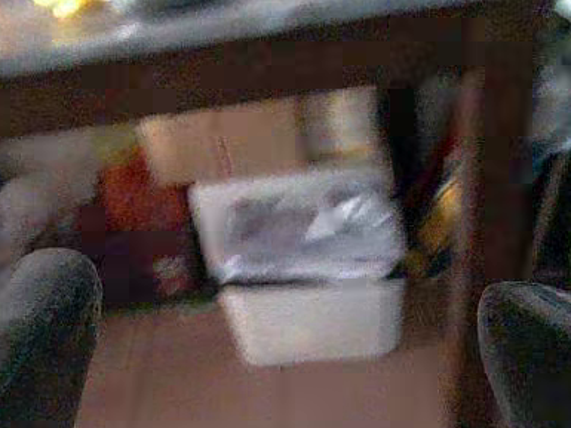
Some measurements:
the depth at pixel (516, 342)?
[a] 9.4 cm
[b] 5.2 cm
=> a
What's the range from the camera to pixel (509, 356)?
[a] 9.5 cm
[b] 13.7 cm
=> a
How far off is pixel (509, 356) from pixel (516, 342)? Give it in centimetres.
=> 0.3 cm
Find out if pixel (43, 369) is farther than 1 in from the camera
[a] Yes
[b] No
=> a
